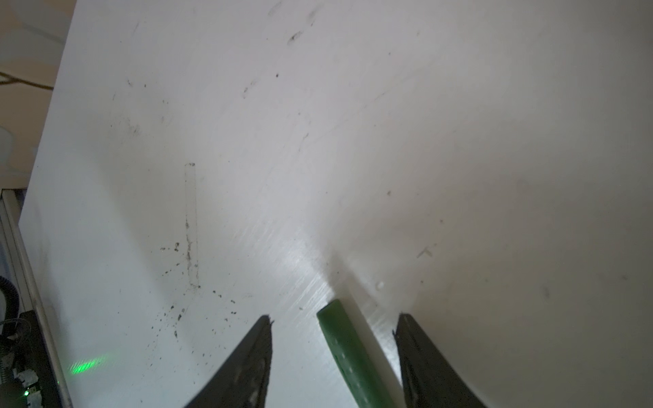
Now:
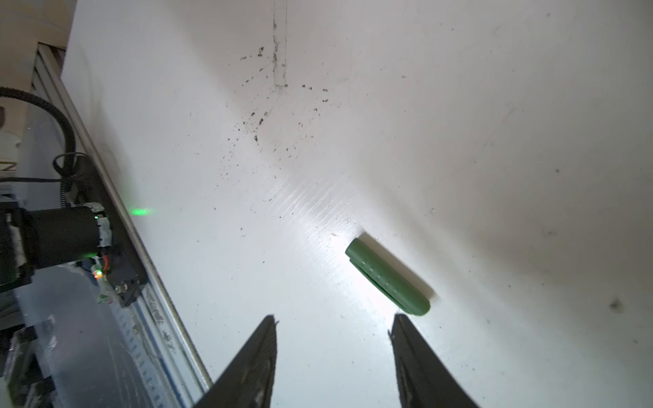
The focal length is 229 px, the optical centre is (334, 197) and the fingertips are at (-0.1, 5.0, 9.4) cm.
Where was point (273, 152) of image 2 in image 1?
[191, 354]
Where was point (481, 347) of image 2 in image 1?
out of view
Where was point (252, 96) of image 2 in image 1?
[171, 289]
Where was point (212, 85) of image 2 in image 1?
[137, 267]
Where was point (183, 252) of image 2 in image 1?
out of view
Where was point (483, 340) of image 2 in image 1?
out of view
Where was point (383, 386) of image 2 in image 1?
out of view
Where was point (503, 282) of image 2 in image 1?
out of view
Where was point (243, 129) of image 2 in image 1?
[164, 320]
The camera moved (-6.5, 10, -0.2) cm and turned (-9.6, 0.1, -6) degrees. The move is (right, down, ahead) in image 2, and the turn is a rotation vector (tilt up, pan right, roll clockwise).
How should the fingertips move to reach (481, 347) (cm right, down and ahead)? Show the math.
Match in image 1: out of view, so can't triangulate
Depth ≈ 13.0 cm
Right of the camera ≈ 8.3 cm
Down from the camera ≈ 8.0 cm
From the fingertips = (right, down, depth) − fingertips = (8.3, 8.0, 13.0) − (-0.1, 5.0, 9.4) = (8.4, 3.0, 3.6) cm
Would the fingertips close on that exact spot? no
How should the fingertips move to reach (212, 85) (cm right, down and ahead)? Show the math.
Match in image 1: (137, 267)
Lens distortion: small, but non-square pixels can throw off triangulation
Depth ≈ 20.6 cm
Right of the camera ≈ -11.1 cm
Down from the camera ≈ -9.5 cm
From the fingertips = (right, down, depth) − fingertips = (-11.1, -9.5, 20.6) − (-0.1, 5.0, 9.4) = (-11.0, -14.5, 11.2) cm
Would the fingertips close on that exact spot? no
